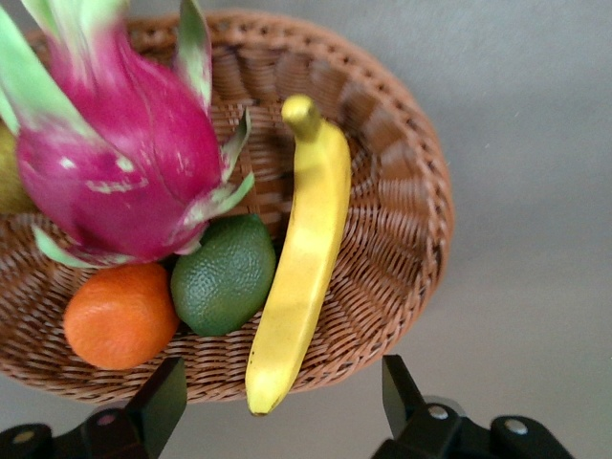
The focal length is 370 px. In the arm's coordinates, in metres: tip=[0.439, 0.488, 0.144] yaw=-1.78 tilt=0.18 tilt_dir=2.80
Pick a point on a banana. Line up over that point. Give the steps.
Banana: at (321, 162)
Where the gripper would land: (292, 289)
Error right in the image ≈ 0.019 m
Error up in the image ≈ 0.081 m
Image right, in the arm's axes = (cos(yaw), sin(yaw)) = (cos(-1.78), sin(-1.78)) = (-0.208, -0.978)
Image up, in the arm's axes = (-sin(yaw), cos(yaw)) = (0.978, -0.208)
Move = error right · image right + error up · image up = 0.019 · (-0.208, -0.978) + 0.081 · (0.978, -0.208) = (0.075, -0.035) m
New position = tip + move = (0.439, 0.488) + (0.075, -0.035) = (0.514, 0.453) m
Distance to move = √(0.075² + (-0.035)²) = 0.083 m
Already lined up (within 0.02 m)? 0.083 ≥ 0.02, so no
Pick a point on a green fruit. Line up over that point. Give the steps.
Green fruit: at (220, 282)
Where the gripper would land: (292, 289)
Error right in the image ≈ -0.045 m
Error up in the image ≈ 0.008 m
Image right, in the arm's axes = (cos(yaw), sin(yaw)) = (cos(-1.78), sin(-1.78)) = (-0.208, -0.978)
Image up, in the arm's axes = (-sin(yaw), cos(yaw)) = (0.978, -0.208)
Move = error right · image right + error up · image up = -0.045 · (-0.208, -0.978) + 0.008 · (0.978, -0.208) = (0.017, 0.042) m
New position = tip + move = (0.439, 0.488) + (0.017, 0.042) = (0.456, 0.530) m
Distance to move = √(0.017² + 0.042²) = 0.045 m
Already lined up (within 0.02 m)? 0.045 ≥ 0.02, so no
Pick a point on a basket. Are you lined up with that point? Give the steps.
Basket: at (271, 57)
Where the gripper would land: (292, 289)
Error right in the image ≈ -0.009 m
Error up in the image ≈ 0.138 m
Image right, in the arm's axes = (cos(yaw), sin(yaw)) = (cos(-1.78), sin(-1.78)) = (-0.208, -0.978)
Image up, in the arm's axes = (-sin(yaw), cos(yaw)) = (0.978, -0.208)
Move = error right · image right + error up · image up = -0.009 · (-0.208, -0.978) + 0.138 · (0.978, -0.208) = (0.137, -0.020) m
New position = tip + move = (0.439, 0.488) + (0.137, -0.020) = (0.576, 0.468) m
Distance to move = √(0.137² + (-0.020)²) = 0.138 m
Lined up (within 0.02 m)? 0.138 ≥ 0.02, so no
